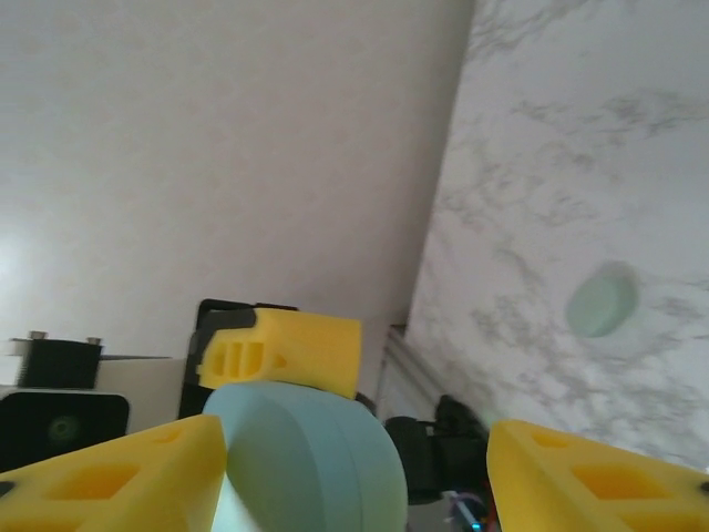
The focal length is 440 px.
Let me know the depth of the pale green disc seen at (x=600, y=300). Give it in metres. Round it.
0.39 metres

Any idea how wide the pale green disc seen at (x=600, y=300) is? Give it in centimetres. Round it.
5 centimetres

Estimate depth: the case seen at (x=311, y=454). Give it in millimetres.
78 millimetres

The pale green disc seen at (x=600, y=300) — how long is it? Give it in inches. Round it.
3 inches

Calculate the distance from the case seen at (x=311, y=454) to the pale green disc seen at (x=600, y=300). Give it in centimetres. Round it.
39 centimetres

